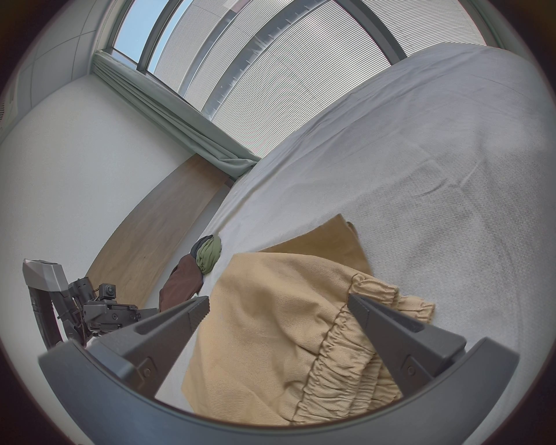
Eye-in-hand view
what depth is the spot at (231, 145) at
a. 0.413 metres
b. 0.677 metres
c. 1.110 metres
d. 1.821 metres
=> c.
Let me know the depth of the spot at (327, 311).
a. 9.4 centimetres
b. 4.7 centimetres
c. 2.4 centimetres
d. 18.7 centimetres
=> a.
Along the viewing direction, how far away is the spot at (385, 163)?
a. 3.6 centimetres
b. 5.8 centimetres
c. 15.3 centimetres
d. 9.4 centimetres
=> c.
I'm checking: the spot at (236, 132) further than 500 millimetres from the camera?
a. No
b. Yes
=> b.
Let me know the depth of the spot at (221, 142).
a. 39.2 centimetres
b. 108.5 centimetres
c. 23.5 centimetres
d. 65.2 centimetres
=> b.
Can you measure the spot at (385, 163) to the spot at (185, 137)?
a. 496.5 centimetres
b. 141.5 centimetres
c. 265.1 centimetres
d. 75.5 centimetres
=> b.
